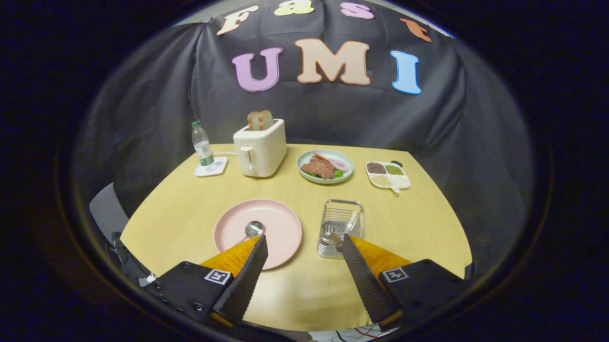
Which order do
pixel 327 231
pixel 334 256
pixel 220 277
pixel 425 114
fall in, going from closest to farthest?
pixel 220 277 < pixel 334 256 < pixel 327 231 < pixel 425 114

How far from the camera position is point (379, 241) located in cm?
31.3

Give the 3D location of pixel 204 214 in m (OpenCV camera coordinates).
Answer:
(-0.301, 0.124, 0.371)

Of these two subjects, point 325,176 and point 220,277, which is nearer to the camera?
point 220,277

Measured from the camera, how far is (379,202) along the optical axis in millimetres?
425

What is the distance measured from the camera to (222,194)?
0.446 meters

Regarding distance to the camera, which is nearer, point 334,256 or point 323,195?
point 334,256

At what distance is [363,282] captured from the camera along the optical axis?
77mm

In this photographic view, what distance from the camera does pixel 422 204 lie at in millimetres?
401

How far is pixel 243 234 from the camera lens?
32.5 cm

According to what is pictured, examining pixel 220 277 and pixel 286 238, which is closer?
pixel 220 277

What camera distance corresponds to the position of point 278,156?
55.1 centimetres

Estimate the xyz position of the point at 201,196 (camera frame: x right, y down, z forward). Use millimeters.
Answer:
(-356, 75, 430)

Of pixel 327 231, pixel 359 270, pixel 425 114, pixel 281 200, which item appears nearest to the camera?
pixel 359 270

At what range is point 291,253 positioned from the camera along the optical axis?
11.01 inches

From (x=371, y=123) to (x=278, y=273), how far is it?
0.812m

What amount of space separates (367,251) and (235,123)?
0.927m

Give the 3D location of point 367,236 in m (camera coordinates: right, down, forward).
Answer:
(0.141, 0.161, 0.329)

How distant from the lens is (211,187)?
471mm

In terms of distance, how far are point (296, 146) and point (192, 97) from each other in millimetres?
788

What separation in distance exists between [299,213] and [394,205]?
0.282 metres

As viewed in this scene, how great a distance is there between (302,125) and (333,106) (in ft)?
0.653

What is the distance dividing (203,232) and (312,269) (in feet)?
0.970
